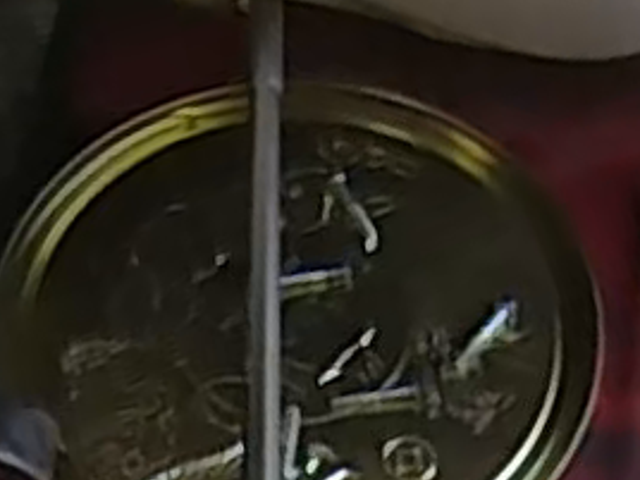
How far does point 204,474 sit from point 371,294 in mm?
116

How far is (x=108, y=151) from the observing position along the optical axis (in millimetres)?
703

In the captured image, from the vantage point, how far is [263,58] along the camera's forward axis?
0.476m

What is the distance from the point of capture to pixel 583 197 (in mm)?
697

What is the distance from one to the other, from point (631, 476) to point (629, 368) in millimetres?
52

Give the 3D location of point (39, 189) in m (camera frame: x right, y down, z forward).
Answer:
(-0.134, -0.024, 0.694)

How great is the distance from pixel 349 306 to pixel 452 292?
46mm

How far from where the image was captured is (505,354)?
64.4cm

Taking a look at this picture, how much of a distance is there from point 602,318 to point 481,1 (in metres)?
0.249

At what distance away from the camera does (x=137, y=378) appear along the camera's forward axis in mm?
638

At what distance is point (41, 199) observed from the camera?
2.258 ft

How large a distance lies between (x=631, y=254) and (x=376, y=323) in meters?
0.120

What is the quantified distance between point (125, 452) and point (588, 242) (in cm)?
23.0

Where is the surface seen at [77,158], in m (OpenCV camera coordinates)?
(-0.117, -0.039, 0.702)

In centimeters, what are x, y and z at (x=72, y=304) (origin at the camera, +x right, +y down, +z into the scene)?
(-11.2, 2.9, 66.0)

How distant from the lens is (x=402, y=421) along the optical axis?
626 mm

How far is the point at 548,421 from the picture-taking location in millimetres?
628

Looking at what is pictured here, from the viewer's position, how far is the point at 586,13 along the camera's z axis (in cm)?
44.2

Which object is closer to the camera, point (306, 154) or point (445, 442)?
point (445, 442)
